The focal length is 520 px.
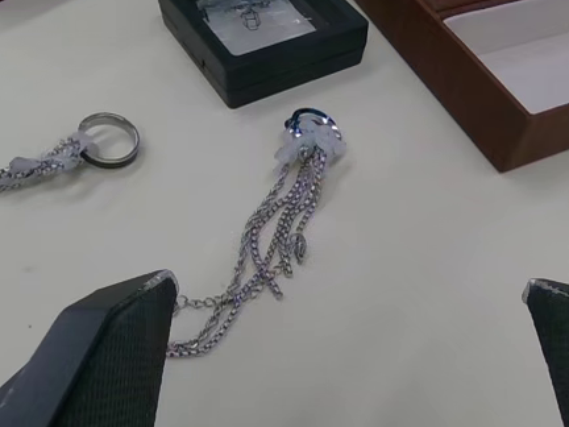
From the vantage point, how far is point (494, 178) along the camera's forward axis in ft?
0.637

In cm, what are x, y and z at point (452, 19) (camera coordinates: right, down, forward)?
(6.9, -8.0, 21.2)

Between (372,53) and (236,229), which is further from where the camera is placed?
(372,53)

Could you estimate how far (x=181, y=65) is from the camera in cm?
22.9

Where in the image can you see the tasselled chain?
(277, 218)

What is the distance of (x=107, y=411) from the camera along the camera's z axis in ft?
0.224

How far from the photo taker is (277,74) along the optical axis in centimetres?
21.5

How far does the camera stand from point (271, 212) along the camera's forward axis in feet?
0.594

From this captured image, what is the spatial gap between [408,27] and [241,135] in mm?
89

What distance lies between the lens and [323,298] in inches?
6.35

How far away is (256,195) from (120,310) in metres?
0.112

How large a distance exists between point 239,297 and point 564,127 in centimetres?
13.8

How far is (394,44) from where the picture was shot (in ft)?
0.784

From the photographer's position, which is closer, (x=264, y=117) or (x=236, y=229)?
(x=236, y=229)

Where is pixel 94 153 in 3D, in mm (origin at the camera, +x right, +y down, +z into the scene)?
(-68, -21, 189)

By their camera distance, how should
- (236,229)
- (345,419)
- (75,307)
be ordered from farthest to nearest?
(236,229), (345,419), (75,307)

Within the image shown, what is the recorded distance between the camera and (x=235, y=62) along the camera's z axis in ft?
0.675

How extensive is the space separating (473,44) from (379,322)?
0.142m
